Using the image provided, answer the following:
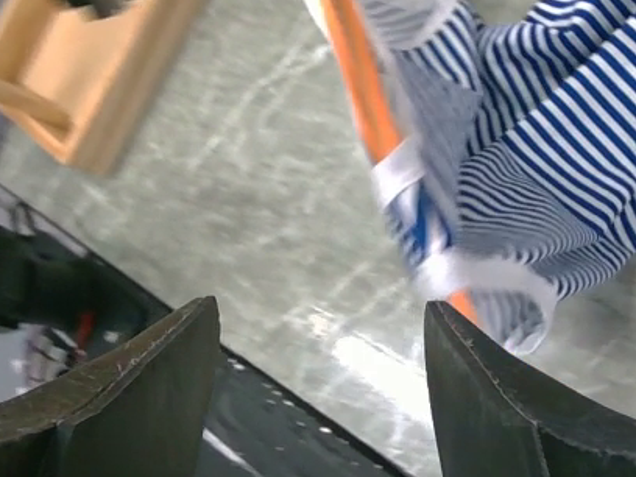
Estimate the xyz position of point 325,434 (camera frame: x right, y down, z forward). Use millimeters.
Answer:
(6, 148, 462)

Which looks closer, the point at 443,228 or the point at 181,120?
the point at 443,228

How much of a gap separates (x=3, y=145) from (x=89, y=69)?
6.56 inches

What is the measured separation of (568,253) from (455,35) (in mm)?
162

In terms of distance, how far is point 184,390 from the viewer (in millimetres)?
121

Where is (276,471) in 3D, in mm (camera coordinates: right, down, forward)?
(-32, 180, 474)

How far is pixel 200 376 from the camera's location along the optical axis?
0.134m

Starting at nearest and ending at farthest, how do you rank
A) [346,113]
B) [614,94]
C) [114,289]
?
[614,94]
[346,113]
[114,289]

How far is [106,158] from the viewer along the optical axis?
0.633m

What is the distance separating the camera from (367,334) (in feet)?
1.512

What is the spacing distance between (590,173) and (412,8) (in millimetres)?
168

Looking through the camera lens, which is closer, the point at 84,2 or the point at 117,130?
the point at 84,2

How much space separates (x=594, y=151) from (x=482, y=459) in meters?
0.305

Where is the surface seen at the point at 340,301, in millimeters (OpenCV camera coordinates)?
(18, 49, 478)

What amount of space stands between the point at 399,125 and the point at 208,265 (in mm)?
379

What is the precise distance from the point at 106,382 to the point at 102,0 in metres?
0.112

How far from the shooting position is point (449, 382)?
0.113 metres

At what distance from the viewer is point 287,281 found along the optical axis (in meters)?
0.506

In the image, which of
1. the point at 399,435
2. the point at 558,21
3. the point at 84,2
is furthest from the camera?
the point at 399,435

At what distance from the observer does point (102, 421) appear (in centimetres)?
8.1

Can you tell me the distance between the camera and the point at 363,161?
49.1 centimetres

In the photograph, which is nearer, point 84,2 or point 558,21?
point 84,2

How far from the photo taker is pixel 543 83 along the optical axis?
1.289ft
